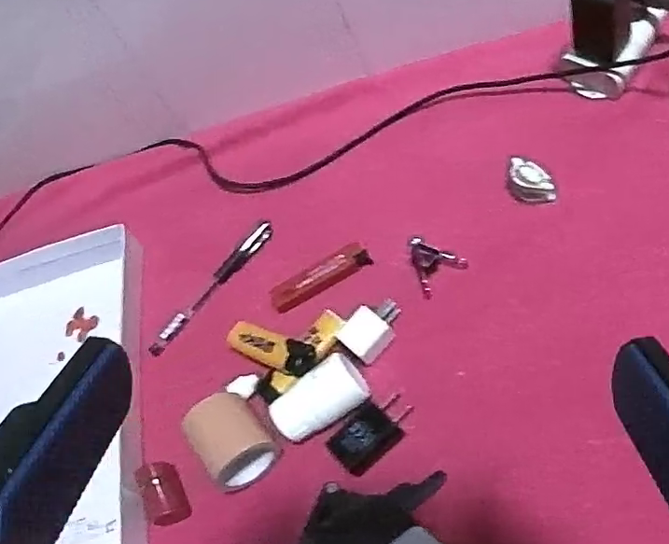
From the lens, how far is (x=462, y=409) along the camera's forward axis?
1.179ft

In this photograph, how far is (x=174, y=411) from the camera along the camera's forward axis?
1.409 feet

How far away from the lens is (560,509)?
308mm

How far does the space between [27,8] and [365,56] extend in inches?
12.65

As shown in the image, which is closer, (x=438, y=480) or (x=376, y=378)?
(x=438, y=480)

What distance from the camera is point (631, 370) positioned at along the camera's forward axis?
102mm

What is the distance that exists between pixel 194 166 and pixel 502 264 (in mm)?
313

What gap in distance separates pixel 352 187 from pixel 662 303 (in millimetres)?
258

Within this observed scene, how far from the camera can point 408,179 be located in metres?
0.450

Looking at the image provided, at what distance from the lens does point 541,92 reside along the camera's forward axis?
17.24 inches

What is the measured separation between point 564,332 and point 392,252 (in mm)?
141

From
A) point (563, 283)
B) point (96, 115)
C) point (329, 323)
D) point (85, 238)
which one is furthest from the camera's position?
point (96, 115)

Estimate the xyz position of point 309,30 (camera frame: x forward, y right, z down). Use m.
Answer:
(0.472, -0.024, -0.210)

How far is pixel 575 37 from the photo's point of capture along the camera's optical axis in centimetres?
38.8

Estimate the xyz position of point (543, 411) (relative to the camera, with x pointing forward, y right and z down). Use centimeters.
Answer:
(33.8, 12.8, 9.1)

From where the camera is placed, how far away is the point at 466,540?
322 mm

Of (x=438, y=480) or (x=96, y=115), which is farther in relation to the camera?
(x=96, y=115)

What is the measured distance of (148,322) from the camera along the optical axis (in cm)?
47.8

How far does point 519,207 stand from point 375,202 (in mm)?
114

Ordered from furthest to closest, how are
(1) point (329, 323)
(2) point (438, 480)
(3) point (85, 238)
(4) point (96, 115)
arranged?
1. (4) point (96, 115)
2. (3) point (85, 238)
3. (1) point (329, 323)
4. (2) point (438, 480)

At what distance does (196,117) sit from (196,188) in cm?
7.8

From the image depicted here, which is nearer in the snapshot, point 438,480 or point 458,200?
point 438,480

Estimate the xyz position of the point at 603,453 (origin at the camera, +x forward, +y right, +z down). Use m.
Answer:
(0.312, 0.159, 0.117)
